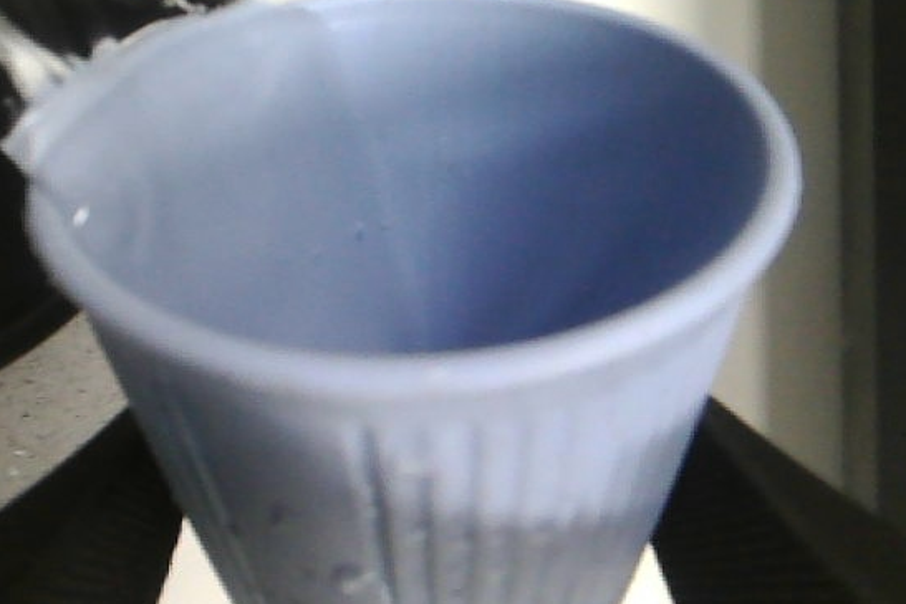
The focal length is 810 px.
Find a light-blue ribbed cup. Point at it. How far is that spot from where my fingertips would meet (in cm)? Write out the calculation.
Where the fingertips would meet: pixel (431, 445), depth ~ 11.7 cm
Light-blue ribbed cup: pixel (411, 255), depth ~ 12.7 cm
Ahead = object depth - fingertip depth = 12.7 - 11.7 = 1.0 cm
Right of the fingertips ~ -0.3 cm
Down from the fingertips ~ -2.7 cm
Total distance = sqrt(ahead**2 + right**2 + down**2) = sqrt(1.0**2 + (-0.3)**2 + (-2.7)**2) = 2.9 cm
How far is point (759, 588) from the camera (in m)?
0.08
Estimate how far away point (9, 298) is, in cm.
15.1
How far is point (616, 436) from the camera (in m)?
0.07
